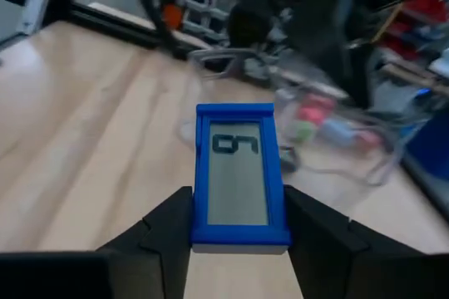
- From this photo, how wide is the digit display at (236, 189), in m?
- The digit display at (236, 189): about 0.020 meters.
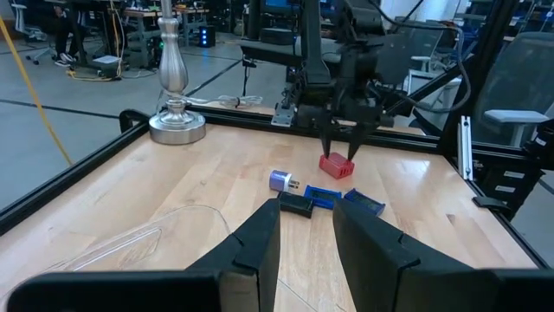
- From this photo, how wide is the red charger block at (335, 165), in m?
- The red charger block at (335, 165): about 0.045 meters.
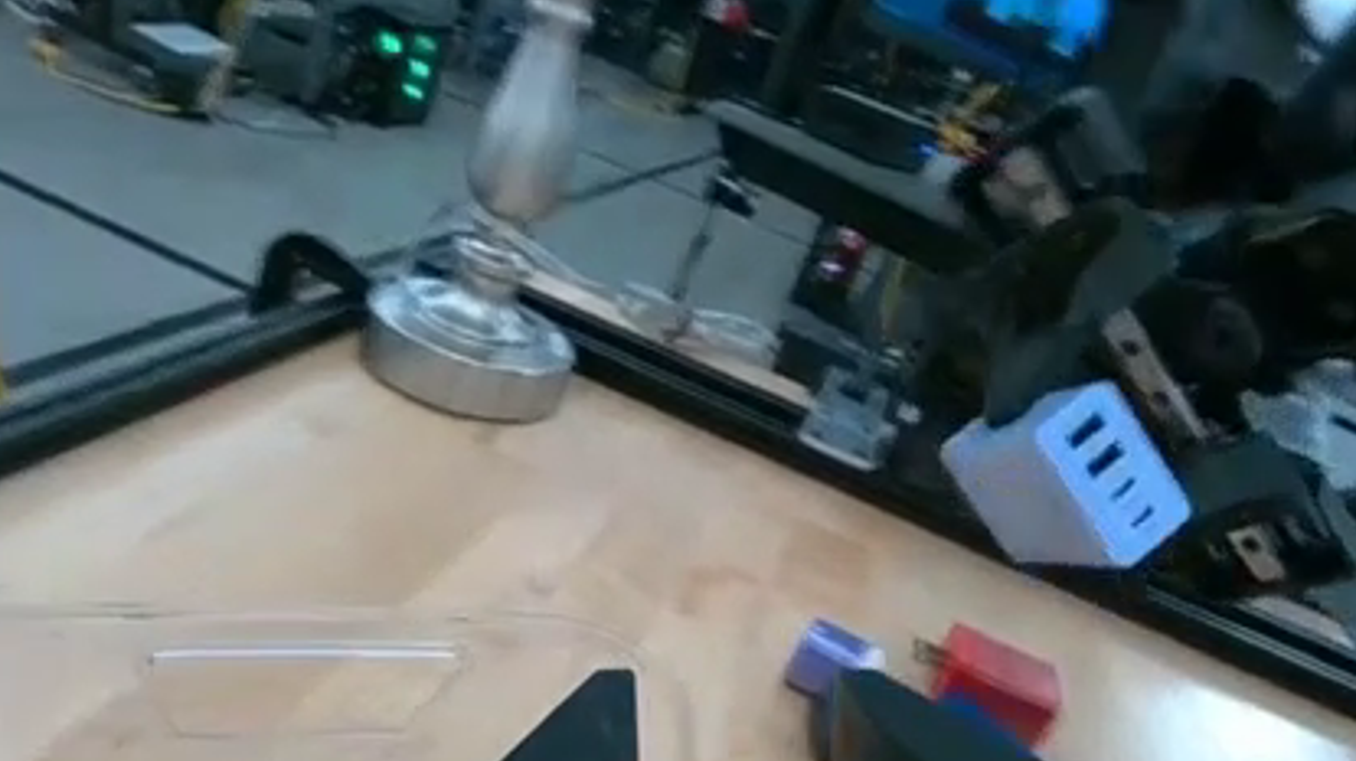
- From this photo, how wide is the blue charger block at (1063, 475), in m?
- The blue charger block at (1063, 475): about 0.051 meters.
